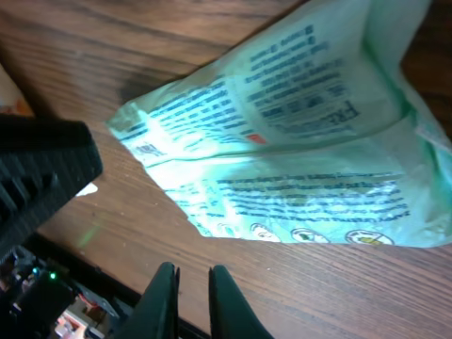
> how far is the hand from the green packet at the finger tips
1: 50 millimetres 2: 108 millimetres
1
